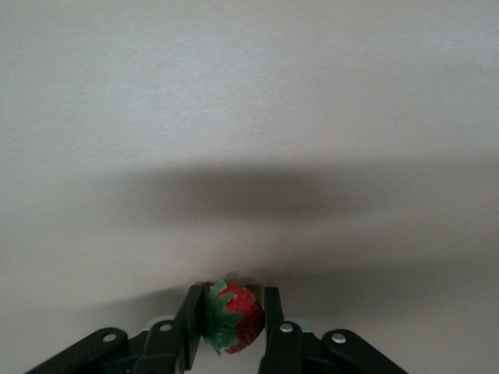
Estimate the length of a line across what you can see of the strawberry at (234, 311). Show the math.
Actual span ≈ 3.0 cm
Endpoints: (231, 353), (237, 284)
Apparent span = √((237 − 231)² + (353 − 284)²) = 69 px
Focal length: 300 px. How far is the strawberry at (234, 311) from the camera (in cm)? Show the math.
Depth = focal length × actual span ÷ apparent span = 300 × 3.0 ÷ 69 = 13.0 cm
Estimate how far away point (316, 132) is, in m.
0.149
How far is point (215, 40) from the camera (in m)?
0.139
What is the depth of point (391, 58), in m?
0.146
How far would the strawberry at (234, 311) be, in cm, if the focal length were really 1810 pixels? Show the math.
Depth = focal length × actual span ÷ apparent span = 1810 × 3.0 ÷ 69 = 78.7 cm
